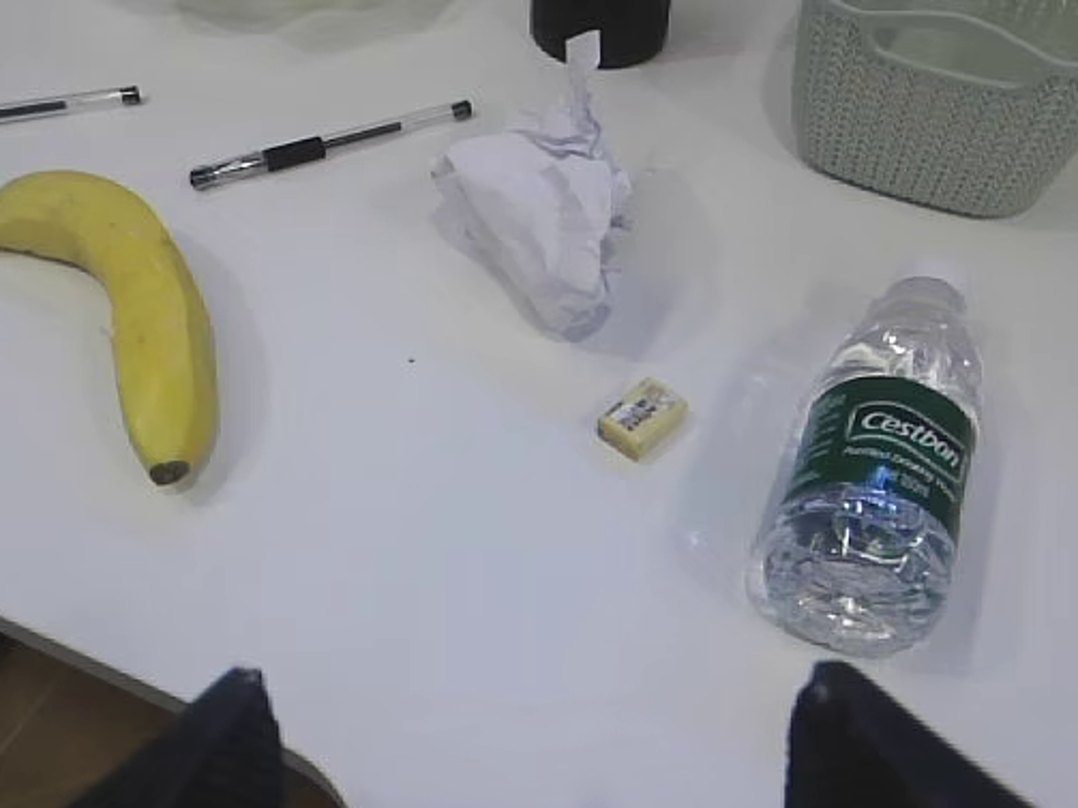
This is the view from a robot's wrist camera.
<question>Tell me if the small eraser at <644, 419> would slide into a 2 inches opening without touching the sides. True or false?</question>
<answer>true</answer>
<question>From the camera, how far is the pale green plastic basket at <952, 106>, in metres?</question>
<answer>I'd say 0.473 metres.</answer>
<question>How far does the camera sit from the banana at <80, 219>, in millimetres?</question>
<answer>446 millimetres, roughly.</answer>
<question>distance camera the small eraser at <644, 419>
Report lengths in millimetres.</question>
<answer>About 419 millimetres.</answer>
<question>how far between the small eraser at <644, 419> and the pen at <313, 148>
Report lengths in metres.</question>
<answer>They're about 0.238 metres apart.</answer>
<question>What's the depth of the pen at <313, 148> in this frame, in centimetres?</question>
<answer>It's about 53.1 centimetres away.</answer>
